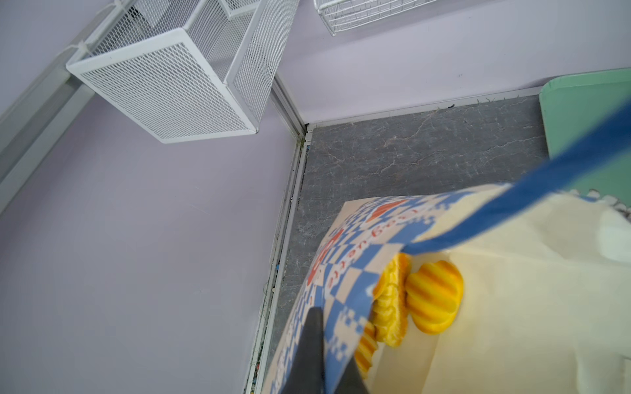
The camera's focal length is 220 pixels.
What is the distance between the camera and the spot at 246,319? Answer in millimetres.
Roughly 458 millimeters.
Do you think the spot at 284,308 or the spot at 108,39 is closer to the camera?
The spot at 108,39.
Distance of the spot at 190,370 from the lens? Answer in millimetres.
Roughly 346 millimeters.
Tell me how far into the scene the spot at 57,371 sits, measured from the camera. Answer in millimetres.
Roughly 219 millimeters.
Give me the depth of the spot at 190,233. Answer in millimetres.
Roughly 350 millimeters.
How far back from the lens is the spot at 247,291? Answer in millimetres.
Roughly 465 millimeters.
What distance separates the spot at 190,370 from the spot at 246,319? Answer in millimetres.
Roughly 124 millimeters.
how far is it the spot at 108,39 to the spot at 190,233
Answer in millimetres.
Roughly 241 millimeters.
